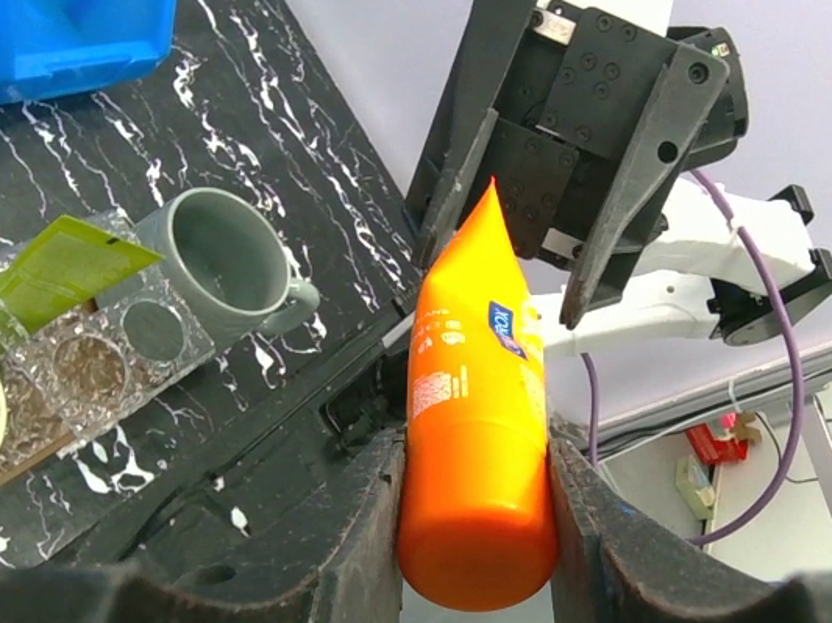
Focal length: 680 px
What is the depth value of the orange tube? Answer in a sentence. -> From the viewpoint of this photo, the orange tube is 11.3 centimeters away.
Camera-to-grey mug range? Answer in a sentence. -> In this image, the depth of the grey mug is roughly 49.9 centimeters.
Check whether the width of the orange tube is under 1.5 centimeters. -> no
